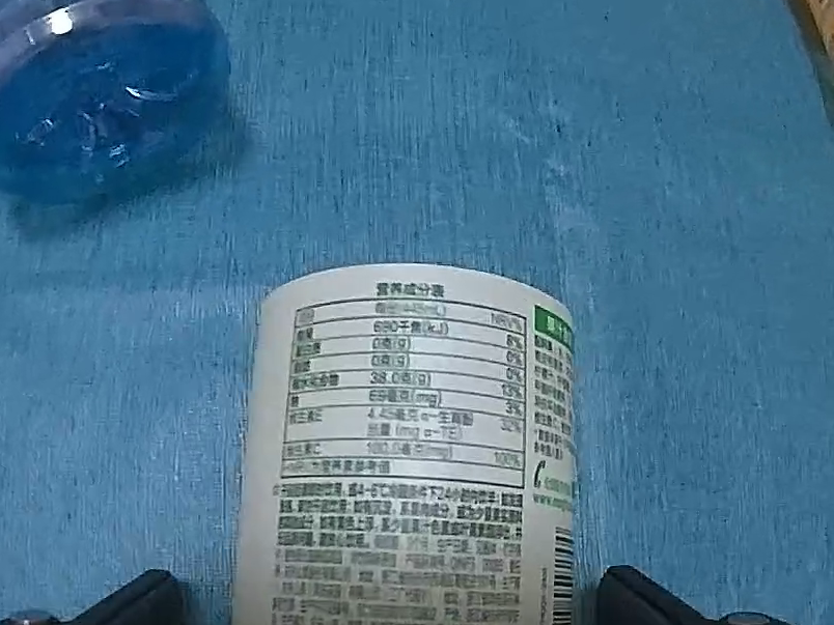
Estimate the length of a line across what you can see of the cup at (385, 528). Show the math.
Real size ≈ 5.4 cm
Endpoints: (238, 520), (573, 540)
Apparent size = √((573 − 238)² + (540 − 520)²) = 336 px
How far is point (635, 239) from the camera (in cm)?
20.2
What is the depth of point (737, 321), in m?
0.200
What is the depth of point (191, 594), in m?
0.167
